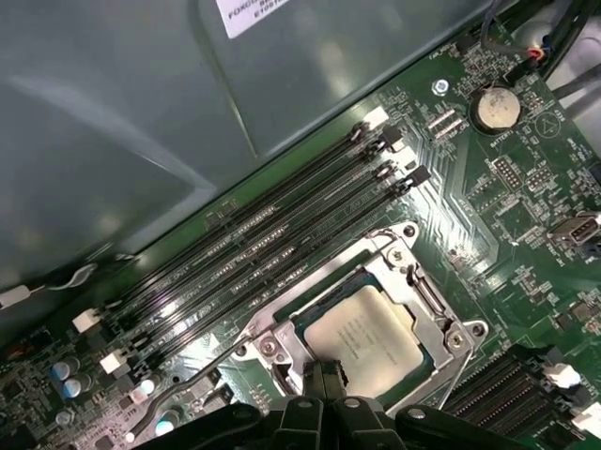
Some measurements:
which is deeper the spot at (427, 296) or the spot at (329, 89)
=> the spot at (427, 296)
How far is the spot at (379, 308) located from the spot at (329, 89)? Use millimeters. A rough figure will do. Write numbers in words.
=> ninety-three millimetres
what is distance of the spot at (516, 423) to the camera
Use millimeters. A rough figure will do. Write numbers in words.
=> one hundred sixty-five millimetres
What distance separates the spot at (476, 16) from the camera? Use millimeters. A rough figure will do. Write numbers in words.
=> one hundred seventy millimetres
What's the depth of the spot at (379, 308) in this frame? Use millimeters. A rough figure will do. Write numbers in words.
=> one hundred sixty-three millimetres
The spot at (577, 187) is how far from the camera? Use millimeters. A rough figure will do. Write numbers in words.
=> one hundred seventy-five millimetres
